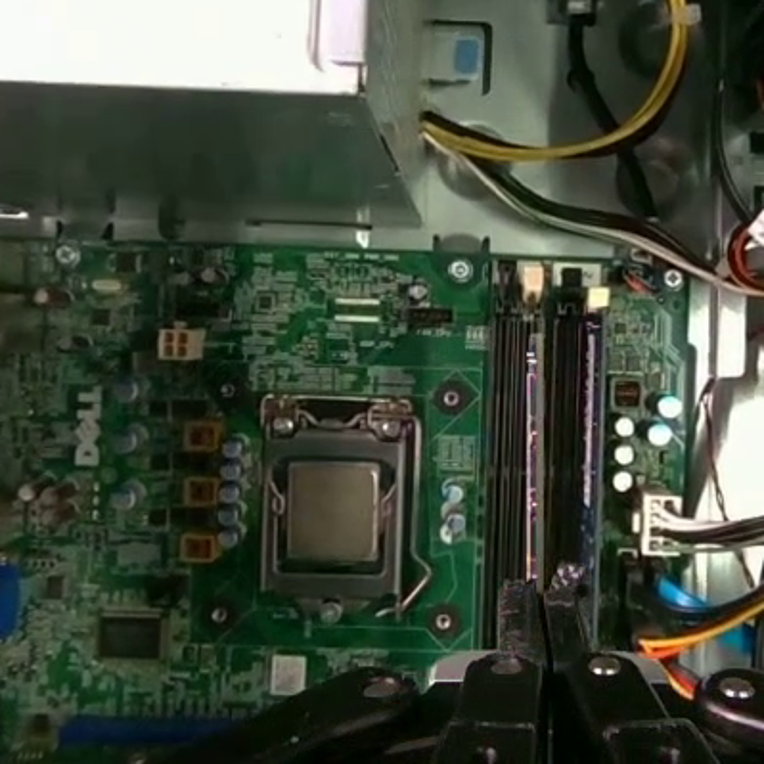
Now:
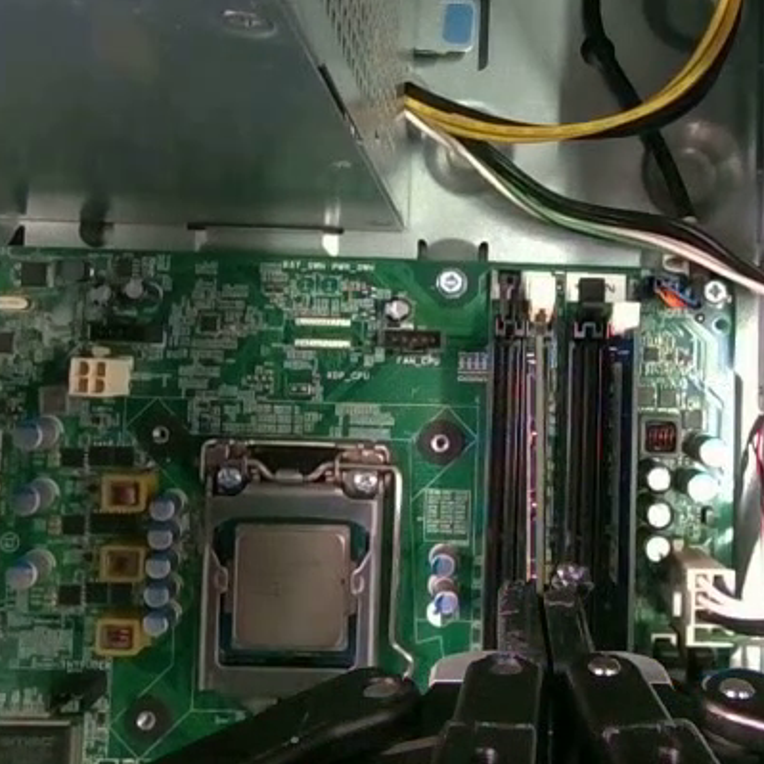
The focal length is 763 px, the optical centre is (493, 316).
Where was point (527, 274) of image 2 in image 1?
[521, 264]
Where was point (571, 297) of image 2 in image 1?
[556, 282]
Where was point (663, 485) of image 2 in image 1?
[628, 432]
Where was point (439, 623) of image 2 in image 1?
[450, 541]
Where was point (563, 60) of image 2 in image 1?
[552, 86]
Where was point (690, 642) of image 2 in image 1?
[645, 551]
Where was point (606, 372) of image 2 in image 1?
[584, 342]
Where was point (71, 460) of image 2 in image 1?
[157, 410]
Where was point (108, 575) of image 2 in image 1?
[189, 500]
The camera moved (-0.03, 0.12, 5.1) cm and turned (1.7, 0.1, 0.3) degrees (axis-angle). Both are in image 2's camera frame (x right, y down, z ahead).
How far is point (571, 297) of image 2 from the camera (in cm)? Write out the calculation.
Same point in image 1: (556, 282)
Lens distortion: small
With the camera's turn undone = (556, 282) rotated by (-1.7, -0.1, -0.3) degrees = (554, 304)
Disparity in x = 554 - 571 = -17 px
Pixels from centre = 554 - 493 = 61 px
Depth = (focal length * move right - pixels from centre * move ahead) / disparity = (763 * (-0.03) - 61 * 5.1) / (-17) = (-22.89 - 311.1) / (-17) = -333.99 / (-17) = 19.6 cm
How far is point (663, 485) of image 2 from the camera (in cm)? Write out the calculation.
Same point in image 1: (628, 432)
Lens distortion: small
With the camera's turn undone = (628, 432) rotated by (-1.7, -0.1, -0.3) degrees = (628, 455)
Disparity in x = 628 - 663 = -35 px
Pixels from centre = 628 - 493 = 135 px
Depth = (focal length * move right - pixels from centre * move ahead) / disparity = (763 * (-0.03) - 135 * 5.1) / (-35) = (-22.89 - 688.5) / (-35) = -711.39 / (-35) = 20.3 cm
